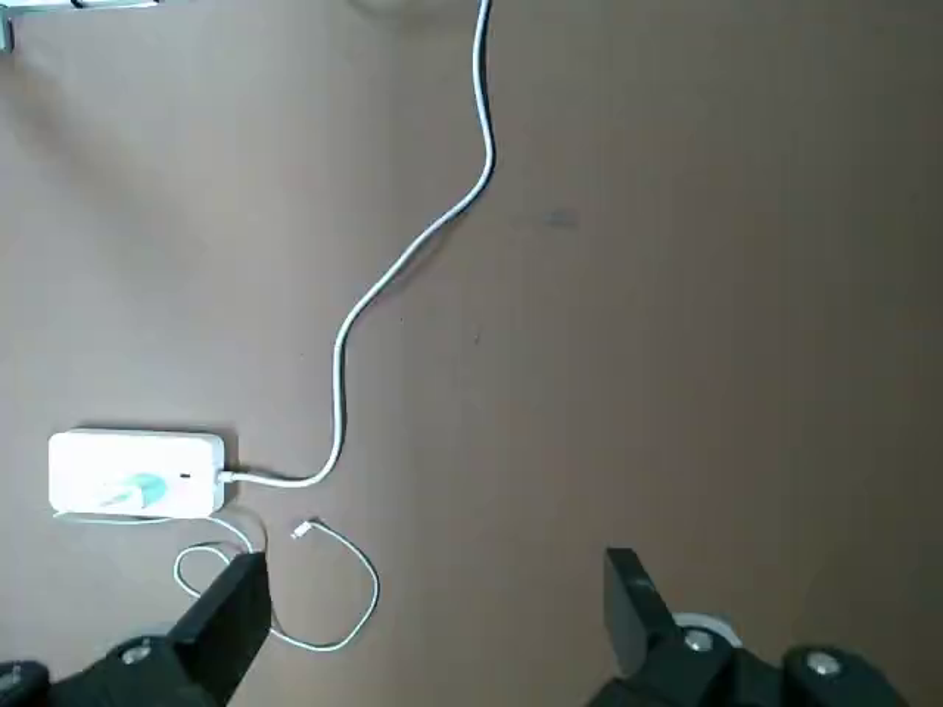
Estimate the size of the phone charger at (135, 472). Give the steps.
Real size ≈ 18.7 cm
Opposite edges: (49, 469), (218, 476)
Apparent size = √((218 − 49)² + (476 − 469)²) = 169 px
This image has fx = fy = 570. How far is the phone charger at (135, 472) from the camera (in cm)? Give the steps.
Distance from the camera = focal length × real size / apparent size = 570 × 18.7 / 169 = 63.1 cm
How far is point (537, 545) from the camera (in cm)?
63.3
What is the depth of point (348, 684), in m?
0.65
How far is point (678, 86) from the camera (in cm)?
59.8
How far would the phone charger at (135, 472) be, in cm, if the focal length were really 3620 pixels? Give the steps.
Distance from the camera = focal length × real size / apparent size = 3620 × 18.7 / 169 = 400.6 cm
